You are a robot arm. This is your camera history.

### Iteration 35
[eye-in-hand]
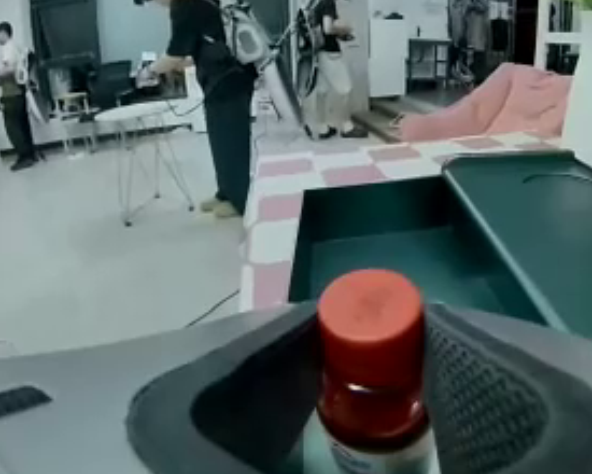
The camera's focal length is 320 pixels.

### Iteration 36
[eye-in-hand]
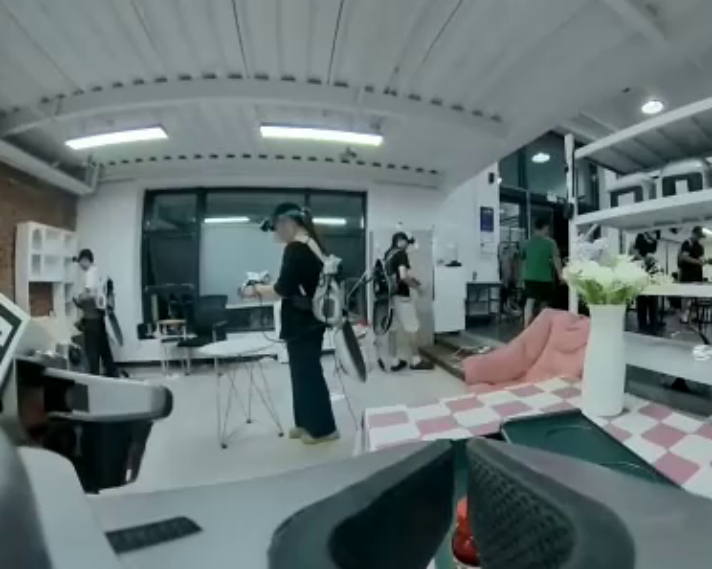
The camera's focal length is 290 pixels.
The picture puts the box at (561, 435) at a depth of 29 cm.
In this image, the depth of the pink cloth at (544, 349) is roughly 144 cm.
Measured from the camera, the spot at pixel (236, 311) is 474 cm away.
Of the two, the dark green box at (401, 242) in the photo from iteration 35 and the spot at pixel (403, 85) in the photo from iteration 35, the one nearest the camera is the dark green box at (401, 242) in the photo from iteration 35.
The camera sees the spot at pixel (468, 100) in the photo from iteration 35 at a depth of 137 cm.
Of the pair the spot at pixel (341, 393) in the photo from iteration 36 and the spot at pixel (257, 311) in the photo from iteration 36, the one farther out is the spot at pixel (257, 311) in the photo from iteration 36.
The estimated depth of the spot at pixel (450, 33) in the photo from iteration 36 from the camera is 171 cm.
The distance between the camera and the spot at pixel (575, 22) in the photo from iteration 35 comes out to 370 cm.
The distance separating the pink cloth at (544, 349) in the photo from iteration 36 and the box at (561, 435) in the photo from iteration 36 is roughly 144 cm.
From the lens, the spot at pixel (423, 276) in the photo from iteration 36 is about 418 cm away.
